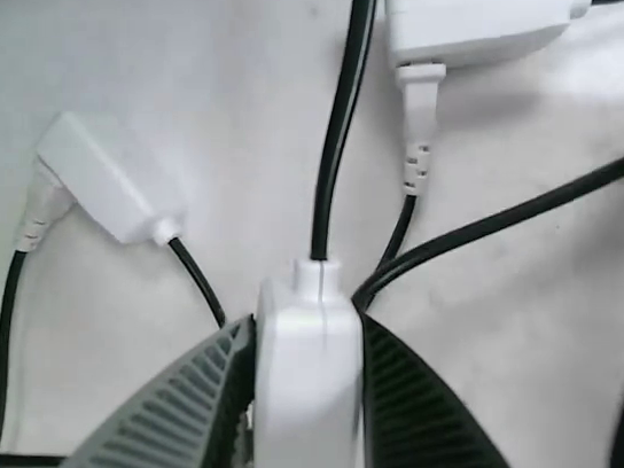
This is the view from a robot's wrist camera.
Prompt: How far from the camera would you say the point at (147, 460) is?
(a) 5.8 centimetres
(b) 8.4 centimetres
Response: (b)

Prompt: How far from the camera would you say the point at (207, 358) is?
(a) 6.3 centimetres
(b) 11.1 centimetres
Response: (b)

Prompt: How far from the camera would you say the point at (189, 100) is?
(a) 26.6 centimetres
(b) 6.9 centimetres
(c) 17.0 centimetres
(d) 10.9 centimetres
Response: (c)

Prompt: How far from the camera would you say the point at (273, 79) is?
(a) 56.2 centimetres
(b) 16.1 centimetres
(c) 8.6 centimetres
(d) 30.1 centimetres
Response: (b)

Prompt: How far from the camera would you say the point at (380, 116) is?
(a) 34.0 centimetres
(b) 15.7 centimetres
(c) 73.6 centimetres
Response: (b)

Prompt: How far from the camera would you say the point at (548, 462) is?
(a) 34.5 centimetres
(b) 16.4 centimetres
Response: (b)

